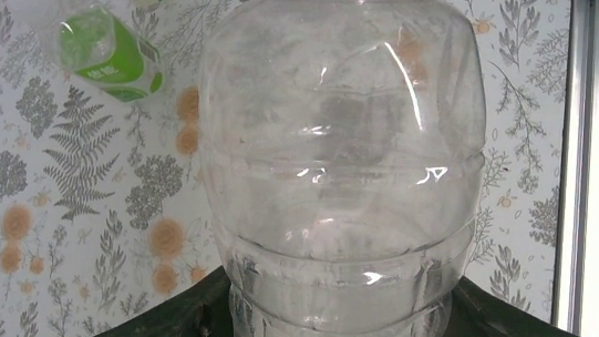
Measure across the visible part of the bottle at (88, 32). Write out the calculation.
Real size ≈ 6.3 cm
Opposite edges: (65, 68), (104, 9)
Size in the image = √((104 − 65)² + (68 − 9)²) = 71 px
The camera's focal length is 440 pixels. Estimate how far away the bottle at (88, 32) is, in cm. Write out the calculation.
Depth = focal length × real size ÷ size in the image = 440 × 6.3 ÷ 71 = 39.0 cm
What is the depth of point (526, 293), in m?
0.380
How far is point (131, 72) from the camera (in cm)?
41.0
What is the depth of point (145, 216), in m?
0.463
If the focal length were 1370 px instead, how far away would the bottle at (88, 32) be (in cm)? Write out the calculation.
Depth = focal length × real size ÷ size in the image = 1370 × 6.3 ÷ 71 = 121.6 cm
